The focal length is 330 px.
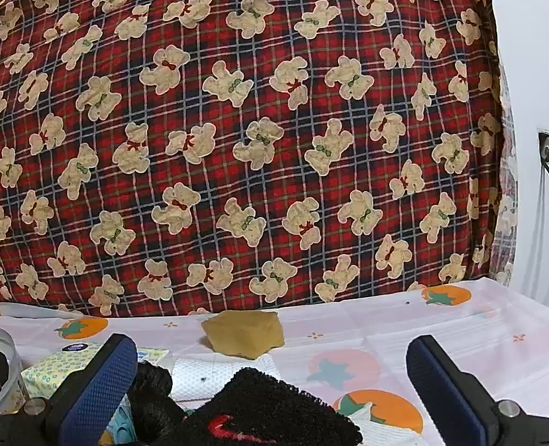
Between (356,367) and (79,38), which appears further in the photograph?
(79,38)

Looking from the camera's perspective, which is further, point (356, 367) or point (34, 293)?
point (34, 293)

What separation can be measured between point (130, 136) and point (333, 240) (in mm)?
351

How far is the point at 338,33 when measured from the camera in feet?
1.449

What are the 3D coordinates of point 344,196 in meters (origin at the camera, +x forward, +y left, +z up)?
(0.495, -0.108, 0.041)

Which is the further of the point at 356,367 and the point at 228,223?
the point at 228,223

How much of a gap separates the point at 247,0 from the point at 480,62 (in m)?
0.428

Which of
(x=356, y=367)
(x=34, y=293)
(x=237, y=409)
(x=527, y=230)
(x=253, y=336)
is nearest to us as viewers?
(x=237, y=409)

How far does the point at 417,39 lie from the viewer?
46.5cm

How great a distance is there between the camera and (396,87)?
471mm

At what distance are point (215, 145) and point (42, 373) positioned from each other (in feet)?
1.179

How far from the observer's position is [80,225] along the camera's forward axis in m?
0.448

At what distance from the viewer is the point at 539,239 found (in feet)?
1.824

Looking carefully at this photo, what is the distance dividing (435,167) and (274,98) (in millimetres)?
296

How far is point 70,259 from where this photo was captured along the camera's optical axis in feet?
1.491

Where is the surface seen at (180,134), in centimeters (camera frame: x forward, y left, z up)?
(44.7, 13.5, 12.9)

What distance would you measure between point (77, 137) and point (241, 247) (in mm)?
314

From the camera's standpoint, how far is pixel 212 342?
0.378m

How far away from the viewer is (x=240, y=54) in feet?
1.455

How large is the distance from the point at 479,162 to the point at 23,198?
0.800 meters

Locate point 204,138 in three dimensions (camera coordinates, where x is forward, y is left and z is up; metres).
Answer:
(0.447, 0.100, 0.121)

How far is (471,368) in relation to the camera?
0.900 feet

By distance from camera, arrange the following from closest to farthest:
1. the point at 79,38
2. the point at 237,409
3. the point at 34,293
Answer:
the point at 237,409
the point at 79,38
the point at 34,293
